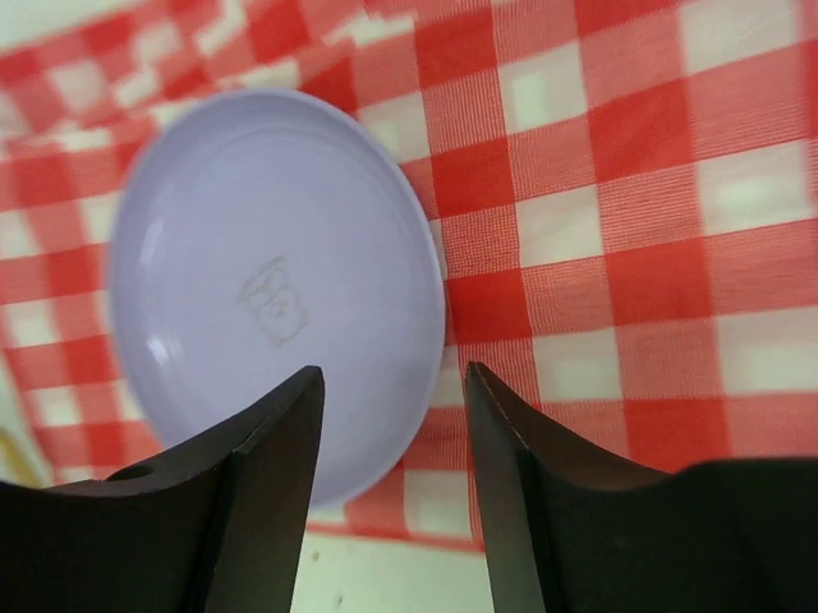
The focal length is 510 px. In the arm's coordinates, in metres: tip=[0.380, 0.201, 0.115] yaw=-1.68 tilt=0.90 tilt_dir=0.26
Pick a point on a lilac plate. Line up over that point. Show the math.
Lilac plate: pixel (274, 245)
Going straight down, the gripper lands at: (472, 346)
Offset right in the image ≈ -0.103 m
Offset up in the image ≈ 0.046 m
Image right, in the arm's axes = (cos(yaw), sin(yaw)) = (cos(-1.68), sin(-1.68)) = (-0.109, -0.994)
Image up, in the arm's axes = (-sin(yaw), cos(yaw)) = (0.994, -0.109)
Move = offset right × image right + offset up × image up = -0.103 × (-0.109, -0.994) + 0.046 × (0.994, -0.109) = (0.057, 0.097) m
Target = tip + move = (0.380, 0.201) + (0.057, 0.097) = (0.437, 0.298) m
Length of the move = √(0.057² + 0.097²) = 0.113 m
Already lined up (within 0.02 m)? 0.113 ≥ 0.02, so no
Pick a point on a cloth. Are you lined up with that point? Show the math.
Cloth: pixel (606, 158)
Going straight down, the gripper lands at: (472, 346)
Offset right in the image ≈ 0.054 m
Offset up in the image ≈ 0.071 m
Image right, in the arm's axes = (cos(yaw), sin(yaw)) = (cos(-1.68), sin(-1.68)) = (-0.109, -0.994)
Image up, in the arm's axes = (-sin(yaw), cos(yaw)) = (0.994, -0.109)
Move = offset right × image right + offset up × image up = 0.054 × (-0.109, -0.994) + 0.071 × (0.994, -0.109) = (0.065, -0.061) m
Target = tip + move = (0.380, 0.201) + (0.065, -0.061) = (0.445, 0.140) m
Length of the move = √(0.065² + (-0.061)²) = 0.089 m
Lined up (within 0.02 m)? 0.089 ≥ 0.02, so no
